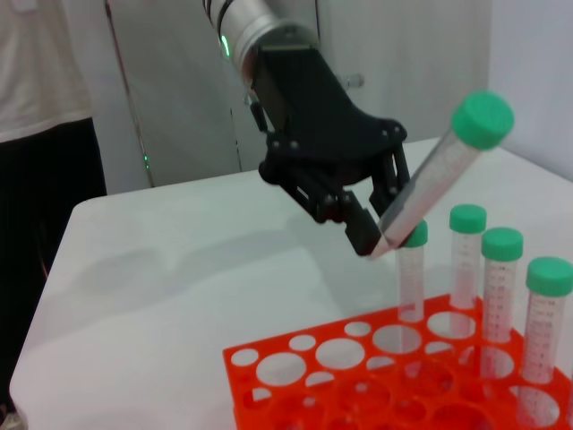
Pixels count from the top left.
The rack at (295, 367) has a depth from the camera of 41.3 centimetres.
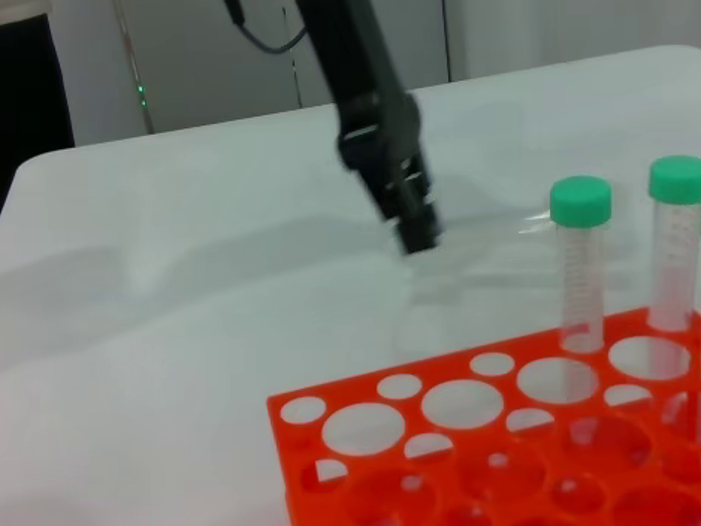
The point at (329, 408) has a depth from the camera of 34.3 centimetres.
